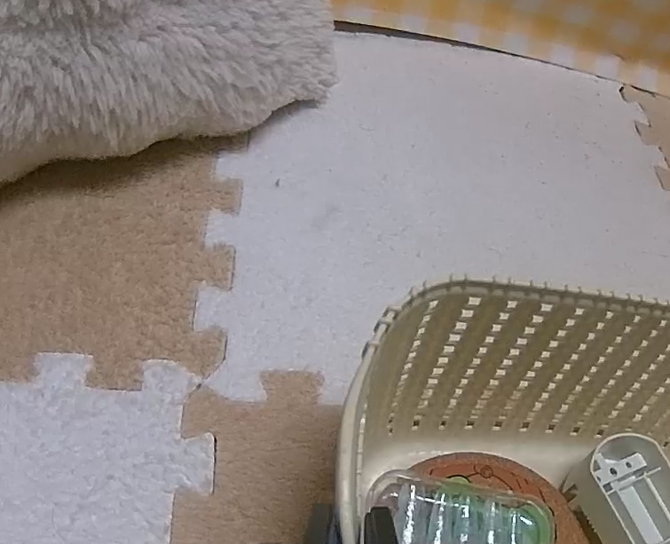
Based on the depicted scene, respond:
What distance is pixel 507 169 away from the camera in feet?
1.269

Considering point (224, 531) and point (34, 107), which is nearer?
point (224, 531)

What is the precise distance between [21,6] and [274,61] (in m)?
0.135

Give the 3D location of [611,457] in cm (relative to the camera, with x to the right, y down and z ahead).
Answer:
(11.6, 7.5, 25.1)

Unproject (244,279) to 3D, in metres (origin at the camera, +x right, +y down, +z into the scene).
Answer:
(-0.042, 0.003, 0.305)

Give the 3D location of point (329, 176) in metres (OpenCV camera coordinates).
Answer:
(-0.003, -0.052, 0.358)

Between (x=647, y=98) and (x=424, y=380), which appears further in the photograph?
(x=647, y=98)

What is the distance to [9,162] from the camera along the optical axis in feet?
0.938

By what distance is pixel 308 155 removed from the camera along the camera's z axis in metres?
0.366

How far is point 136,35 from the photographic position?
270 millimetres

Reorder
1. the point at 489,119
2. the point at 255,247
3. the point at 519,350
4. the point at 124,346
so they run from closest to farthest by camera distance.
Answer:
the point at 519,350
the point at 124,346
the point at 255,247
the point at 489,119

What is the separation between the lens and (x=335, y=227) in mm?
334

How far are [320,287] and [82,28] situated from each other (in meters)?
0.161

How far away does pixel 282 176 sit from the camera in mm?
352

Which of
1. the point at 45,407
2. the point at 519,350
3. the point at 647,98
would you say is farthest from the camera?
the point at 647,98

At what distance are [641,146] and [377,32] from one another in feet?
0.672

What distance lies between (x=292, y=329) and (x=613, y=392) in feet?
0.458

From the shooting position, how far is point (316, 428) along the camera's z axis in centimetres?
26.4

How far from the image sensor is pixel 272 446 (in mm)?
256

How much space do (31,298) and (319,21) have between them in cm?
21.2

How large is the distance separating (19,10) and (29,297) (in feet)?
0.421

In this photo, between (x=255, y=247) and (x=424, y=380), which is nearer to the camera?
(x=424, y=380)

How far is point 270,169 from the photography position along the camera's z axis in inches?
13.92
